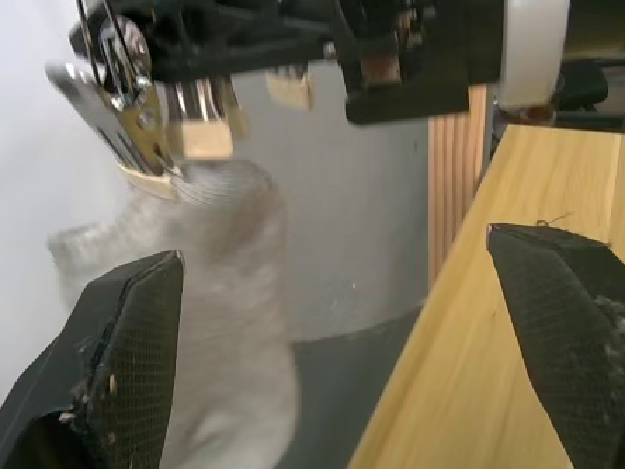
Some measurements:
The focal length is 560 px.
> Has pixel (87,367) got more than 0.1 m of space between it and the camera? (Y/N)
N
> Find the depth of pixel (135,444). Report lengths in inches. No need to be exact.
The camera is 3 in from pixel (135,444).
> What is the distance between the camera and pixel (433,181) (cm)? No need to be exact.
The depth is 63 cm.
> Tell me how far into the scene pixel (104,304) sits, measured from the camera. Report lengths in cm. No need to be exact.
The depth is 8 cm.
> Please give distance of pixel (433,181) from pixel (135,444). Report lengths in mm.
roughly 581 mm
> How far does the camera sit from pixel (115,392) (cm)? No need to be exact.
7 cm.
